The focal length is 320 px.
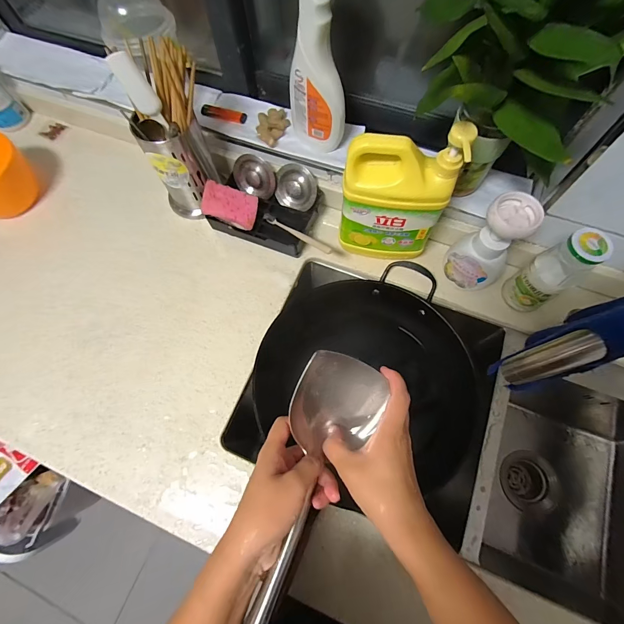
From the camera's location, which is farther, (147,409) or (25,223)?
(25,223)

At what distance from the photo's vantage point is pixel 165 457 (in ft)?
1.579

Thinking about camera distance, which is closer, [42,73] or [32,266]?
[32,266]

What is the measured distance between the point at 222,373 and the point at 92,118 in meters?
0.652

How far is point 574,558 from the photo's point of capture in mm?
595

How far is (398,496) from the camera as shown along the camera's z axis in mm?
271

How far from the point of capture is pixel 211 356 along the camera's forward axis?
53.8cm

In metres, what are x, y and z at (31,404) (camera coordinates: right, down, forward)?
(-0.450, 0.148, 0.521)

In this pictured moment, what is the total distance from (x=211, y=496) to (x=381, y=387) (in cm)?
30.5

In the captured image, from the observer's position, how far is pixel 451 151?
1.277 feet

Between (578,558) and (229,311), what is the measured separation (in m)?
0.776

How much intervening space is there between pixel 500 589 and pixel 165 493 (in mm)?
464

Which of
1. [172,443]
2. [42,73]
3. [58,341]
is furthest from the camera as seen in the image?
[42,73]

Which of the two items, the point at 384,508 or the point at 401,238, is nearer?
the point at 384,508

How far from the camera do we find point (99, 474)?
47.5 centimetres

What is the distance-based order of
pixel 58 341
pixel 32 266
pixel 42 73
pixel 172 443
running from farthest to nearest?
pixel 42 73 → pixel 32 266 → pixel 58 341 → pixel 172 443

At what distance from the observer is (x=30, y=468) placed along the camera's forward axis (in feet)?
1.849

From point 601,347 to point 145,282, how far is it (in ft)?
2.061

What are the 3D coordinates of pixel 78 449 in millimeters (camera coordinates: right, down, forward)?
(-350, 206, 485)

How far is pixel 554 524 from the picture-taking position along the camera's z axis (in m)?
0.618

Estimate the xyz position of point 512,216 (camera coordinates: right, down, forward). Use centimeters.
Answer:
(26.3, -12.5, 42.5)

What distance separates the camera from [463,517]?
1.515ft

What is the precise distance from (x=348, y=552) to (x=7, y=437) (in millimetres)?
544
